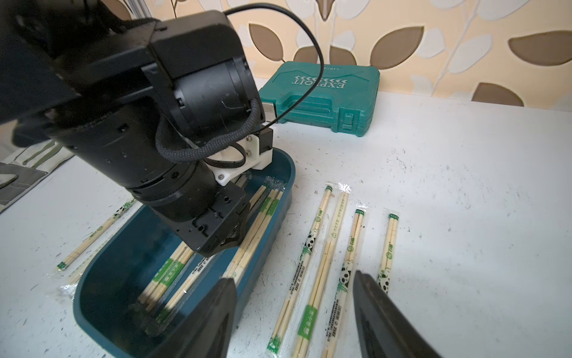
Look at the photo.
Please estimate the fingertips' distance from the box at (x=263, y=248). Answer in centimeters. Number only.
12.4
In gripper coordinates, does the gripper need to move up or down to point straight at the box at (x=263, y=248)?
down
